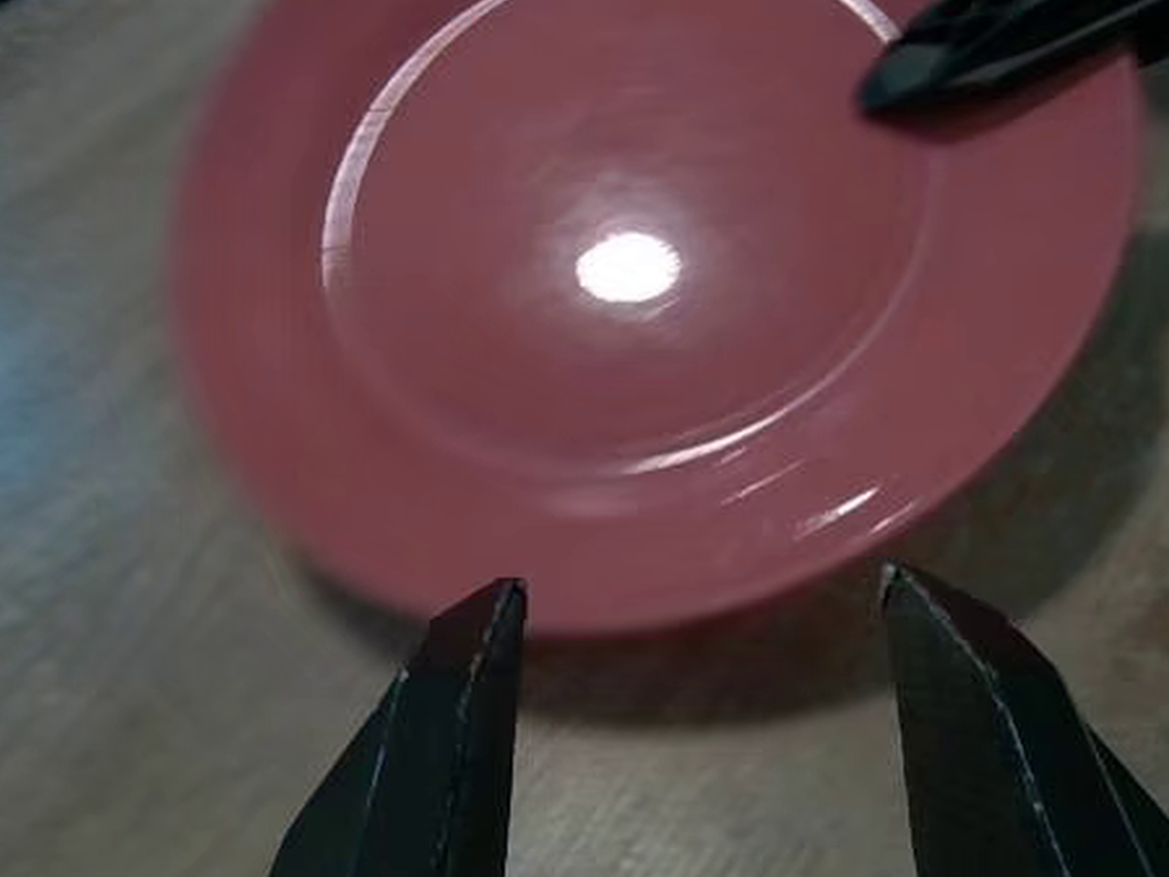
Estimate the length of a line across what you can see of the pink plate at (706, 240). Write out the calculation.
Physical size ~ 20.9 cm
Edge pixels: (178, 240), (1123, 240)
Size in the image = 1123 - 178 = 945 px
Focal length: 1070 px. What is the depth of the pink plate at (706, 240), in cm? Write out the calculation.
Distance from the camera = focal length * physical size / size in the image = 1070 * 20.9 / 945 = 23.7 cm
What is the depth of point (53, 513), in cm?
26.0
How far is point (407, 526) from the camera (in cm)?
21.5
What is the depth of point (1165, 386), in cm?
22.5
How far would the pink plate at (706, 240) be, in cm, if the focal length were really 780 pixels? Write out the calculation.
Distance from the camera = focal length * physical size / size in the image = 780 * 20.9 / 945 = 17.3 cm
